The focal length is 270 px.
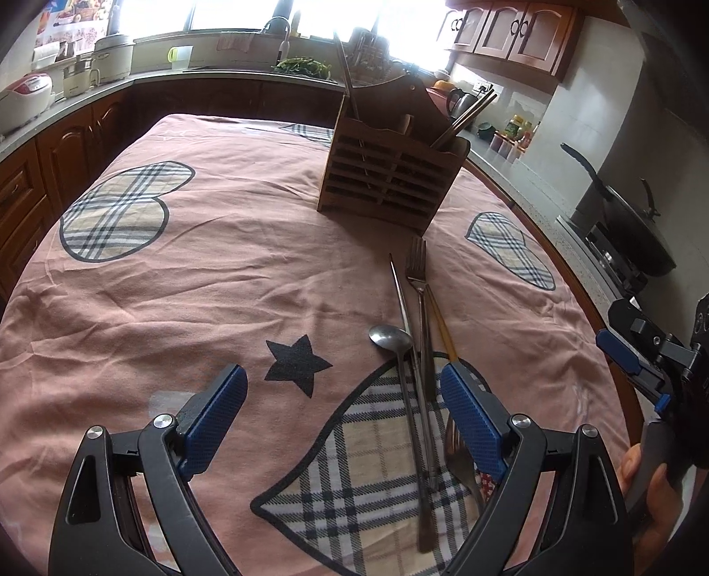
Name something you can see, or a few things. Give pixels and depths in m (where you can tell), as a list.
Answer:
- spoon (390,339): 0.207 m
- black pan (629,231)
- wooden chopstick (443,328): 0.230 m
- pink tablecloth (222,266): 0.209 m
- wooden utensil holder (390,173): 0.275 m
- fork (419,275): 0.275 m

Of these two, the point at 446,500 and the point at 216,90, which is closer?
the point at 446,500

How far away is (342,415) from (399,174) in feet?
0.800

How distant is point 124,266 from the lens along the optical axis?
0.176 m

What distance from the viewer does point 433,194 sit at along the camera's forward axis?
294mm

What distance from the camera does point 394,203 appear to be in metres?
0.306

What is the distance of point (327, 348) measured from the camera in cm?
19.0

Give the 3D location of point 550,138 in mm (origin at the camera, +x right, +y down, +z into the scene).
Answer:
(769, -560, 663)

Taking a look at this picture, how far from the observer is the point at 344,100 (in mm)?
220

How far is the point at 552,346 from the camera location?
0.820ft

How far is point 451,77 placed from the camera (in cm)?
148.1

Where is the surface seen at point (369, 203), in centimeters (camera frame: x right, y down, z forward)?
(3.2, -10.1, 30.4)

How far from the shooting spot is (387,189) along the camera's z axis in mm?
292

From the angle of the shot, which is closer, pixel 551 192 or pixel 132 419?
pixel 132 419

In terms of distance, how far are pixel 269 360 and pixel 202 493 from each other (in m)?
0.097

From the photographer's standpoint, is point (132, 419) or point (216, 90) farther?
point (216, 90)

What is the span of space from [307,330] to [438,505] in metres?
0.157

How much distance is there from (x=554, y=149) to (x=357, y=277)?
98.8 cm
